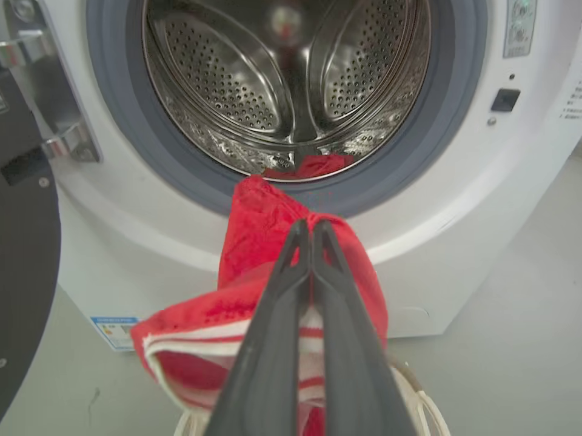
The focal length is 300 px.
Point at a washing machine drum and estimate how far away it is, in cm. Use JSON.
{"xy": [307, 92], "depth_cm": 64.1}
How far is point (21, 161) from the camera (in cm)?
22.2
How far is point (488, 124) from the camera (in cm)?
30.9
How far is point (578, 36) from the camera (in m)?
0.239
